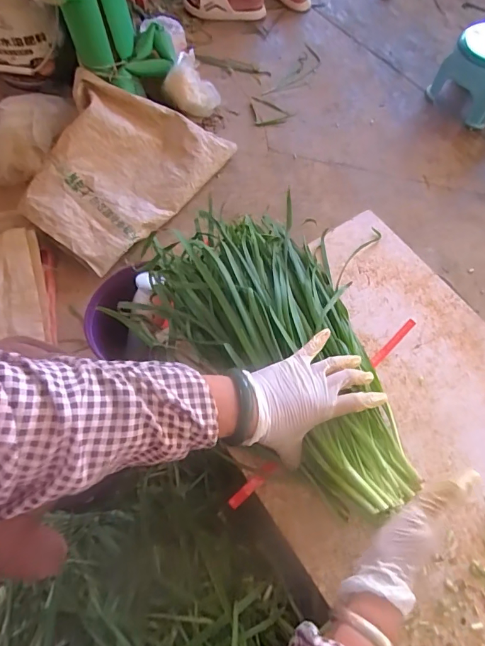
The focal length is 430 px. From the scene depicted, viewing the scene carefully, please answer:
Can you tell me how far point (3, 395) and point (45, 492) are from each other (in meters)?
0.08

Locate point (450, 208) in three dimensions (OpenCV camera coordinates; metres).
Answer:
(0.591, -0.327, 1.121)

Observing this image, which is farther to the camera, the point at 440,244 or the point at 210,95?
the point at 210,95

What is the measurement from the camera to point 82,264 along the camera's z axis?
988 mm

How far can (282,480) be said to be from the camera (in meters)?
0.54

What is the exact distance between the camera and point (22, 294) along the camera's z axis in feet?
3.22

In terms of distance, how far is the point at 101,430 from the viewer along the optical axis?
0.36 meters

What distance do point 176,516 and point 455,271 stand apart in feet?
2.75

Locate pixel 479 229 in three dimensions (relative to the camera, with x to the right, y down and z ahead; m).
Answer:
(0.655, -0.258, 1.086)

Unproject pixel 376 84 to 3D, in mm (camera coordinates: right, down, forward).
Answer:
(475, -848, 1394)

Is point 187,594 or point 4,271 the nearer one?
point 187,594

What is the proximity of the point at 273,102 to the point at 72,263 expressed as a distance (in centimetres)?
82.4

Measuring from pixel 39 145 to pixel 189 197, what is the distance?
0.38 metres

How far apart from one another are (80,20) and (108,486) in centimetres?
99.4

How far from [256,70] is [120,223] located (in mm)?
807

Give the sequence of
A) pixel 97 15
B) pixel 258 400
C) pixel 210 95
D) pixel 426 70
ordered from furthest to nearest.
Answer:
pixel 426 70 > pixel 210 95 > pixel 97 15 > pixel 258 400

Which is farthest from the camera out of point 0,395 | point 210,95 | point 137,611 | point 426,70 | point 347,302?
point 426,70

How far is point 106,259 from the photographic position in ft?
3.24

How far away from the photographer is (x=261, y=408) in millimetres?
441

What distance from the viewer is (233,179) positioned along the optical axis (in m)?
1.16

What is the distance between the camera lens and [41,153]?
3.555 ft

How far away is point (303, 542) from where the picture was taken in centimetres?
51.3

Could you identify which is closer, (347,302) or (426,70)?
(347,302)
